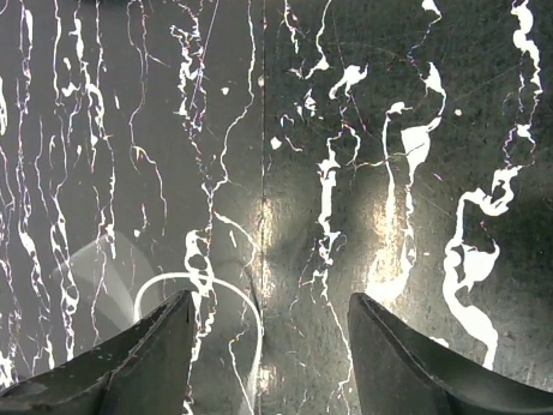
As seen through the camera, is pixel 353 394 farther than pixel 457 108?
Yes

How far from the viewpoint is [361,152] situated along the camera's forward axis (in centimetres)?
23.9

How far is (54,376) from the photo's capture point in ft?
0.266

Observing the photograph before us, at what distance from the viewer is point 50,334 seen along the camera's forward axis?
0.421m

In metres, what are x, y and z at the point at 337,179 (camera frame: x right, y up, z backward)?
(0.032, 0.014, -0.247)

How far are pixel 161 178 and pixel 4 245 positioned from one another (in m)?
0.240

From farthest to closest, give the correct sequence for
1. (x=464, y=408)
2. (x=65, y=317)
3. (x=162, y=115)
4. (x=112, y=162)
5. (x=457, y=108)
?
1. (x=65, y=317)
2. (x=112, y=162)
3. (x=162, y=115)
4. (x=457, y=108)
5. (x=464, y=408)

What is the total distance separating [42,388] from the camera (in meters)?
0.073

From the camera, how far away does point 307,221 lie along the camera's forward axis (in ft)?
0.849

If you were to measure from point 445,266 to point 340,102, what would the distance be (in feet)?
0.319

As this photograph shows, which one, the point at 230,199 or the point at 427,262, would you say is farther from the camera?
the point at 230,199

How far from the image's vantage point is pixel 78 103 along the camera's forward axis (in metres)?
0.371

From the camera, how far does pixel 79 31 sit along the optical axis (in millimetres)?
364

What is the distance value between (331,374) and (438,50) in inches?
6.82

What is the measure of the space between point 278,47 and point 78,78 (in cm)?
18.7

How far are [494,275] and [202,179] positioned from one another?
179 millimetres

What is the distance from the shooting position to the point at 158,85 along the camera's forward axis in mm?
318

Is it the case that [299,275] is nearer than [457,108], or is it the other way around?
[457,108]

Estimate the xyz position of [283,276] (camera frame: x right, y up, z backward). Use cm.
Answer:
(0.4, -4.0, -27.0)

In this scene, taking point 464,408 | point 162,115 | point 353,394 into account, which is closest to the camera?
point 464,408

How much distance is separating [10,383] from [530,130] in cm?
52.3

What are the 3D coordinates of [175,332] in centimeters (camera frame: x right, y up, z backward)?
(-2.6, -3.2, -11.8)

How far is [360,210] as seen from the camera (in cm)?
24.1
